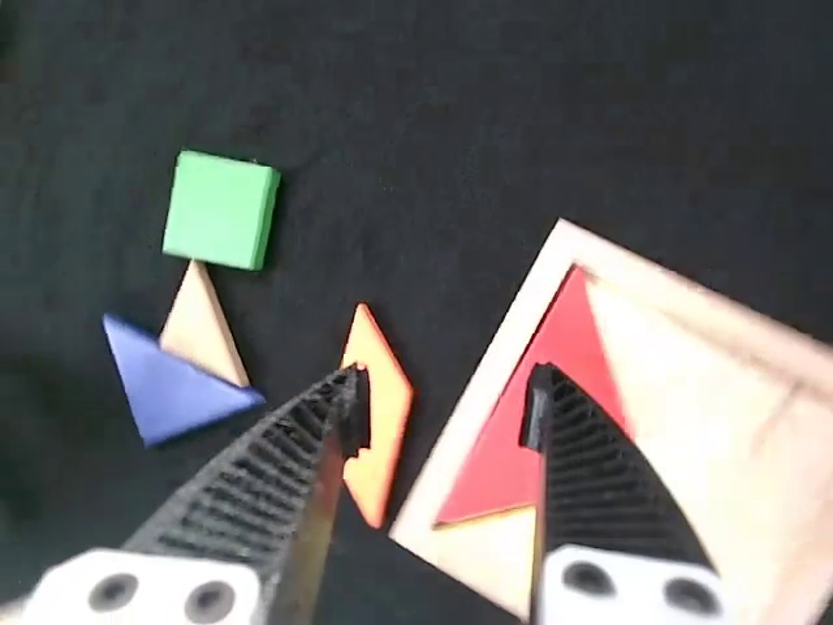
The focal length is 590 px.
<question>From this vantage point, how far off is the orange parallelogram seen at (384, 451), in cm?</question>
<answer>Maybe 20.3 cm.</answer>
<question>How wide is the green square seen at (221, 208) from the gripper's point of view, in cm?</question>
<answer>3.7 cm wide.</answer>
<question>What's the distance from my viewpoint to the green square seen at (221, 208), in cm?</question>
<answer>Depth: 20.5 cm.</answer>
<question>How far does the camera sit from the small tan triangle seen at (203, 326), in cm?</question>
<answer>Approximately 21.4 cm.</answer>
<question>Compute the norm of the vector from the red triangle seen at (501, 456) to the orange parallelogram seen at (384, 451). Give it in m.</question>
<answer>0.040 m</answer>
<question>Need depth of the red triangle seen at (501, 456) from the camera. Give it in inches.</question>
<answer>Roughly 7.7 in.</answer>
